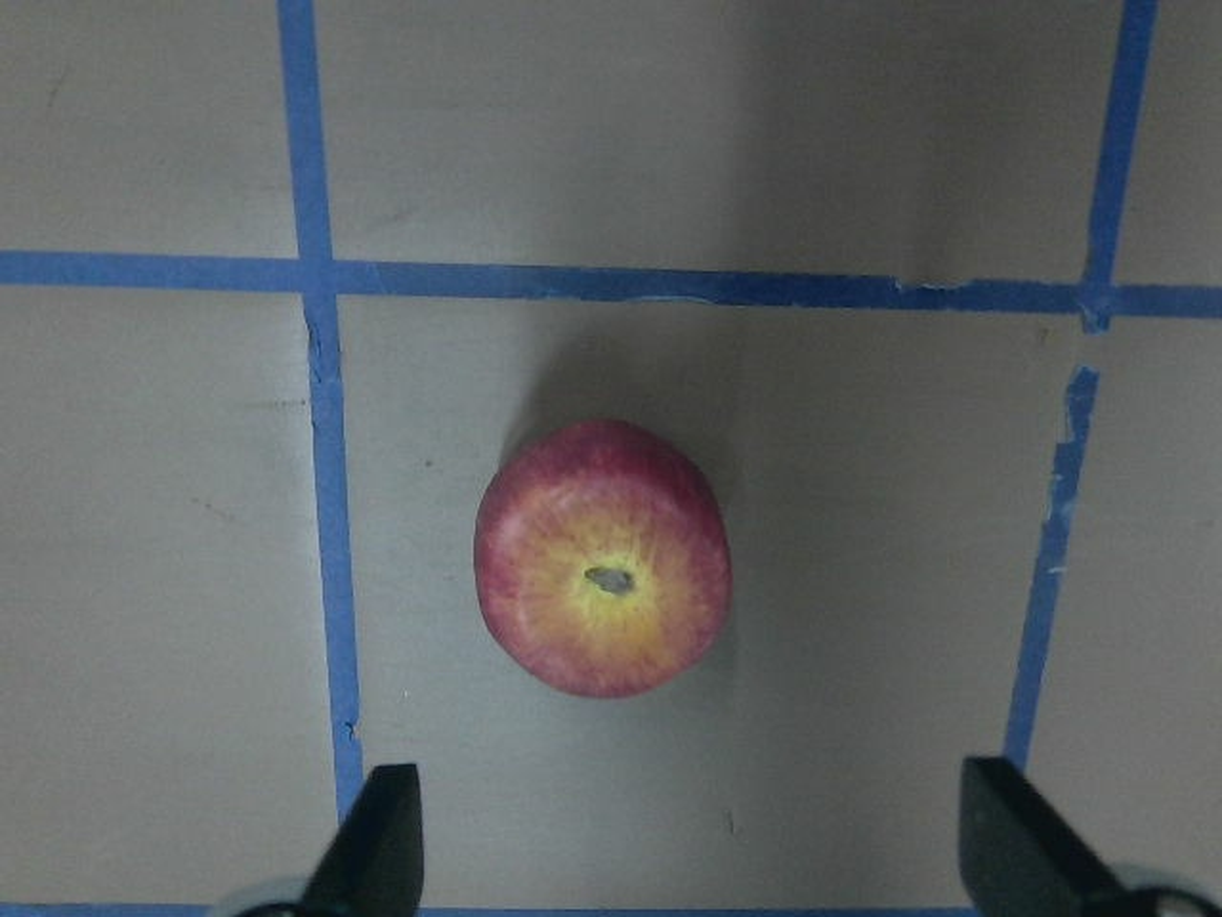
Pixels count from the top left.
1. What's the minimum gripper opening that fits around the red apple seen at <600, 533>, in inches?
2.7in.
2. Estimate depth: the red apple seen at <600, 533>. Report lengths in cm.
22.7cm.
